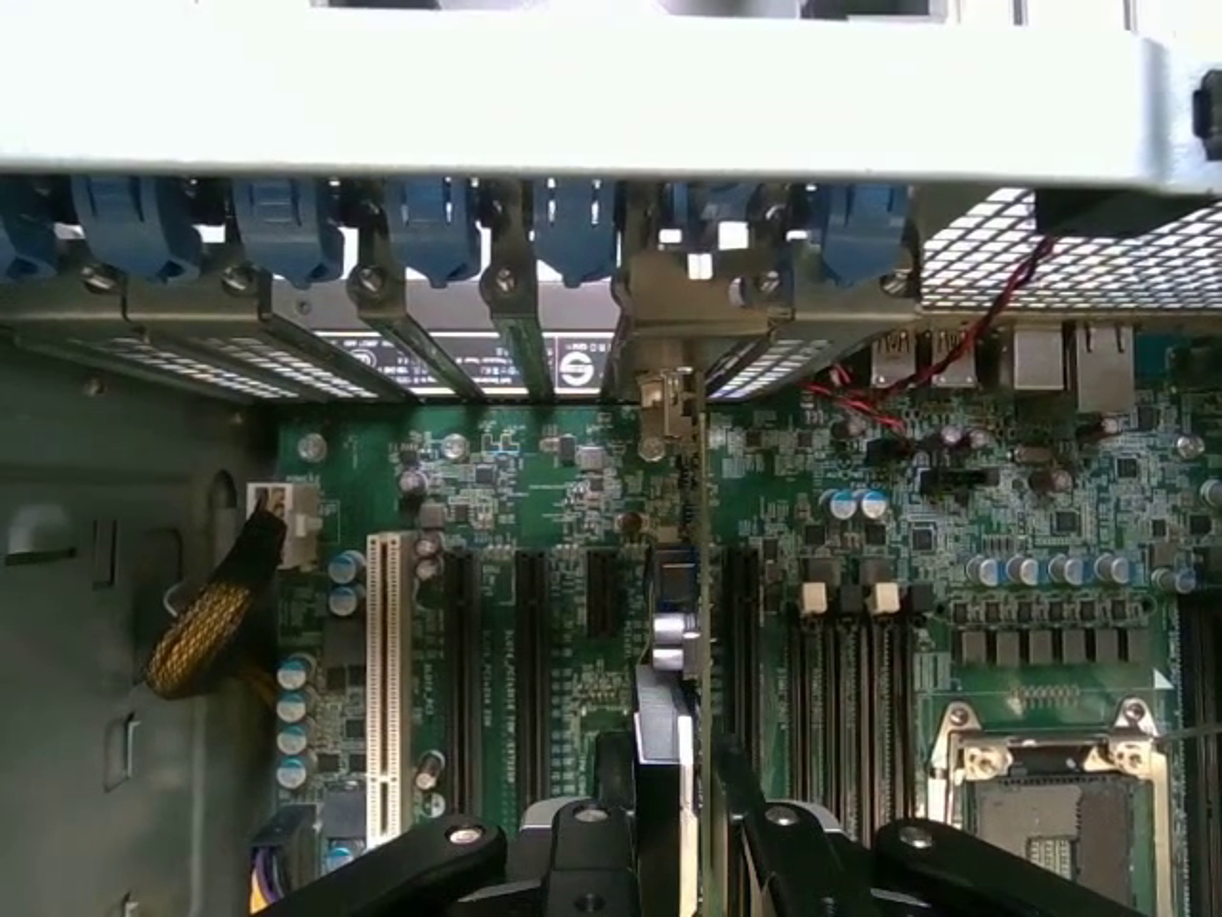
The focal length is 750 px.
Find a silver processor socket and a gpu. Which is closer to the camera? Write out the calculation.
Silver processor socket: at (1066, 803), depth ≈ 22.5 cm
Gpu: at (665, 719), depth ≈ 12.5 cm
Comparison: 12.5 < 22.5
Closer to the camera: gpu
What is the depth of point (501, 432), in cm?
22.6
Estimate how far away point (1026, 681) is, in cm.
22.8
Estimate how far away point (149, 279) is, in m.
0.109
